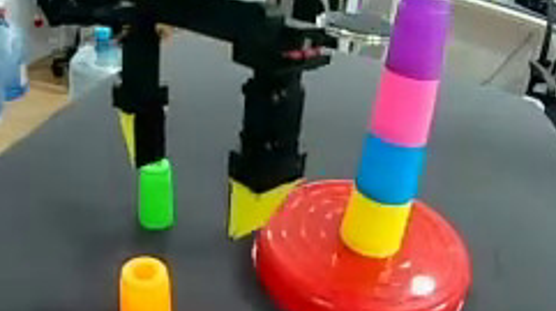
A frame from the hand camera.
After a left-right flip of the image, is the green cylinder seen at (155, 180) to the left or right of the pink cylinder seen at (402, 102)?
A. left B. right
B.
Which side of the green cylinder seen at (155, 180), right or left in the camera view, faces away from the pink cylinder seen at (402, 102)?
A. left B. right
A.
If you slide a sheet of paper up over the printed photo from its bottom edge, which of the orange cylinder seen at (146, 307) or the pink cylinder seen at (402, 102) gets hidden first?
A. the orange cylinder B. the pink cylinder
A.
